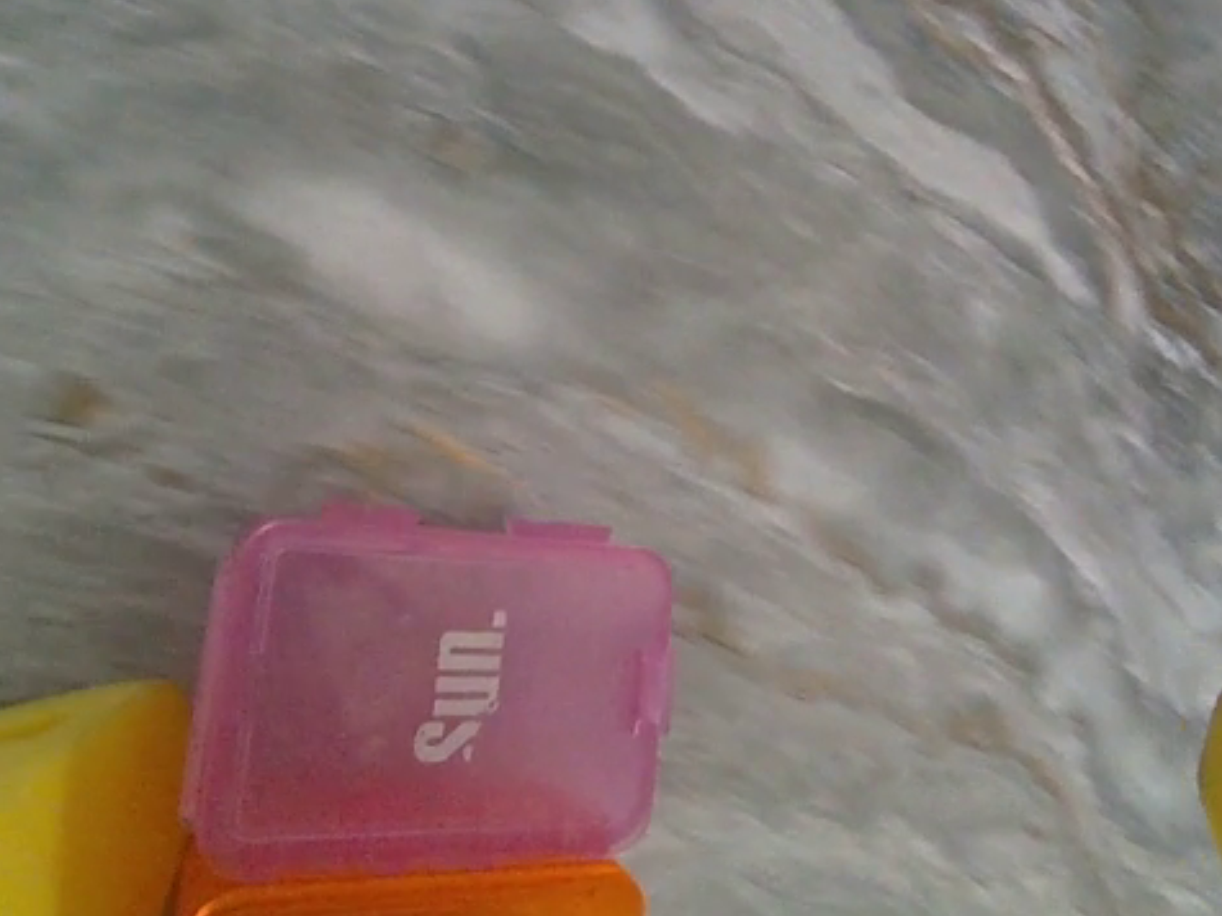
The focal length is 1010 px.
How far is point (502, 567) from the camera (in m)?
0.090
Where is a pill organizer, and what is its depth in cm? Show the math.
Location: (428, 696)
Edges: (199, 684), (666, 725)
Span in the image = sqrt((666 - 199)^2 + (725 - 684)^2) = 469 px
True span: about 4.1 cm
Distance from the camera = focal length * true span / span in the image = 1010 * 4.1 / 469 = 8.8 cm
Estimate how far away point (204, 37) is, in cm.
10.1
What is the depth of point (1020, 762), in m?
0.142
